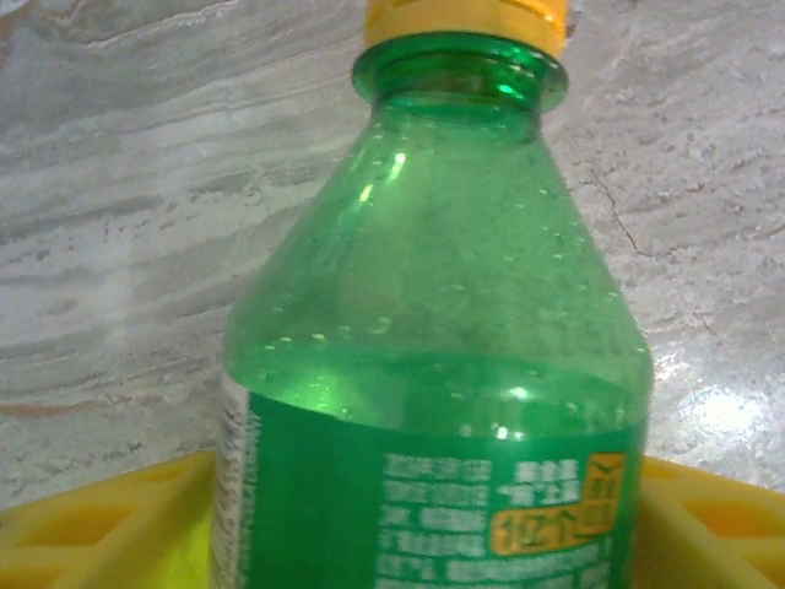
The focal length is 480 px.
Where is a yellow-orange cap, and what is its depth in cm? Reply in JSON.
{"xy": [466, 19], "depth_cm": 6.8}
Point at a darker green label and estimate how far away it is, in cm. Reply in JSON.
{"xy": [405, 517], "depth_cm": 5.5}
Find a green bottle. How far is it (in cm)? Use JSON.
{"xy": [442, 307], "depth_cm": 6.0}
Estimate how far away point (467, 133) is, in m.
0.070
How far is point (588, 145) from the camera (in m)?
0.103
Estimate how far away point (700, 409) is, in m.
0.107
